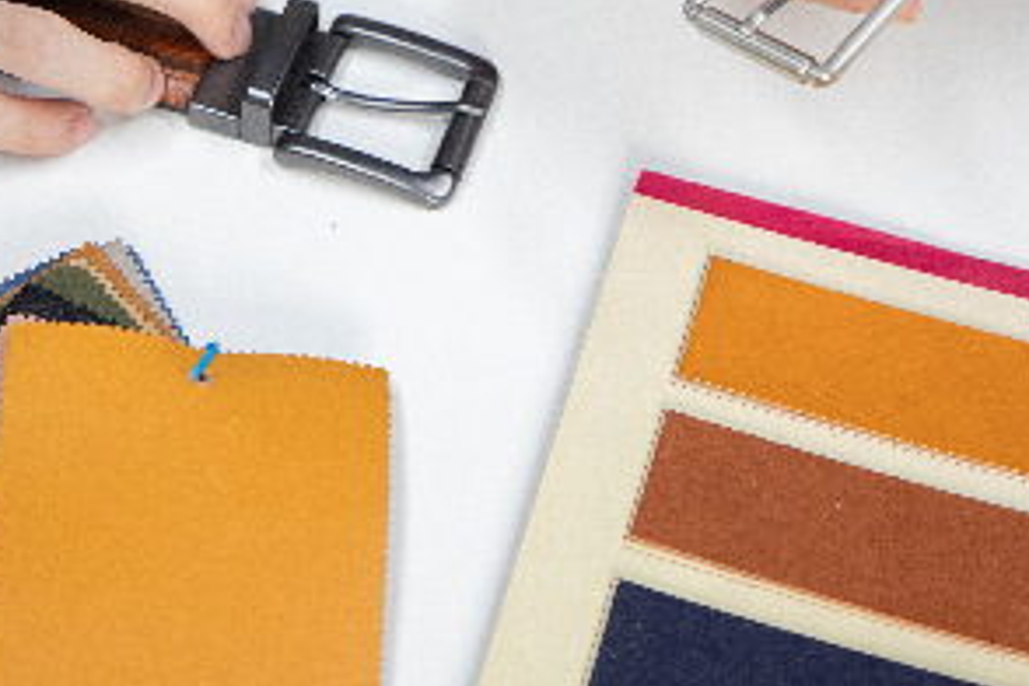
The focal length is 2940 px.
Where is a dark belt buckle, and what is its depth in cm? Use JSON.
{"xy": [313, 85], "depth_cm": 76.2}
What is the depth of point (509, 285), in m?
0.731
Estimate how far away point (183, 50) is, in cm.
76.1
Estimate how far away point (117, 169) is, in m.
0.757
